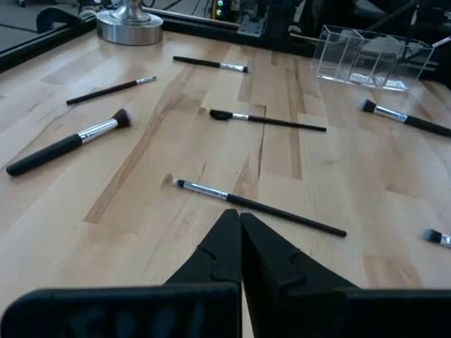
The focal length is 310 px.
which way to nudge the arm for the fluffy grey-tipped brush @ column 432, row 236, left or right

The fluffy grey-tipped brush @ column 432, row 236 is positioned to the gripper's right.

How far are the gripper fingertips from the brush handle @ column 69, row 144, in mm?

From the end effector fingertips to the brush handle @ column 69, row 144 it is 230 mm.

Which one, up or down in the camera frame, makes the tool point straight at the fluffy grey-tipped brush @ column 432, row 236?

From the wrist cam's viewpoint, getting the tool on the fluffy grey-tipped brush @ column 432, row 236 means going down.

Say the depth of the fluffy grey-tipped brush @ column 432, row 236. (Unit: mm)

The distance between the lens and the fluffy grey-tipped brush @ column 432, row 236 is 251 mm.

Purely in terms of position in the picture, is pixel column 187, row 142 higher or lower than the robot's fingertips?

In the picture, pixel column 187, row 142 appears higher than the robot's fingertips.

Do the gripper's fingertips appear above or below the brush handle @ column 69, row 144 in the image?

The gripper's fingertips appear below the brush handle @ column 69, row 144 in the image.

